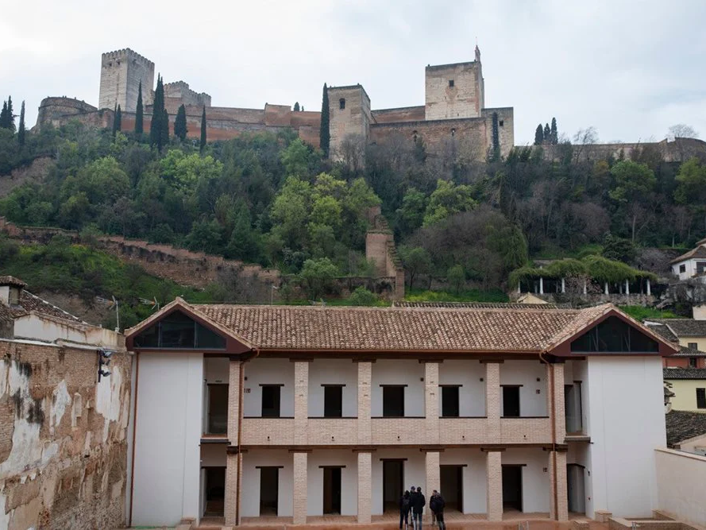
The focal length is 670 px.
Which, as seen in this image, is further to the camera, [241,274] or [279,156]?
[279,156]

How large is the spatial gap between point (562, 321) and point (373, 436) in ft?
21.2

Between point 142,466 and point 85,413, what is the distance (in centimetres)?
419

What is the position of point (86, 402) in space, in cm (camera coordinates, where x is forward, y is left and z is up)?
(1290, 517, -266)

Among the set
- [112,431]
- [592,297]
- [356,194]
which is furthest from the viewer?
[356,194]

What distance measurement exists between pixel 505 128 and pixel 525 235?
1783 cm

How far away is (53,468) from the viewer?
11.2m

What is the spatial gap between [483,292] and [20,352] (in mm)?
38273

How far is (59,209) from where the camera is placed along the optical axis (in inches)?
2008

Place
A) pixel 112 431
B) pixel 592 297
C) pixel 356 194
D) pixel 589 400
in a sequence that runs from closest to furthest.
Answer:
pixel 112 431 → pixel 589 400 → pixel 592 297 → pixel 356 194

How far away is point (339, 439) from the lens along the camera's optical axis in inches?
699

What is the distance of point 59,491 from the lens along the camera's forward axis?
1146 cm

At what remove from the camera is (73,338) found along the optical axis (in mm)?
15419

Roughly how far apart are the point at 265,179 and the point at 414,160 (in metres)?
13.8

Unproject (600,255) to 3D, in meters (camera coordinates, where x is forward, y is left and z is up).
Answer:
(49.62, -18.36, 0.71)

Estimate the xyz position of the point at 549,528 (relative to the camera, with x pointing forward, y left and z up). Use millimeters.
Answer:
(16892, -4952, -6655)

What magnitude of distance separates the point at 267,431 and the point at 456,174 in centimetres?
4559

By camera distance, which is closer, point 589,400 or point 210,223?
point 589,400

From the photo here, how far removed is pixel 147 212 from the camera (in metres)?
51.5

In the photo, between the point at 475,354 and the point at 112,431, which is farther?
the point at 475,354

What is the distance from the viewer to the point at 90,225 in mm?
49810

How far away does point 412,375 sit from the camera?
19.0m

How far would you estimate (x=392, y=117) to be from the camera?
70.0 meters
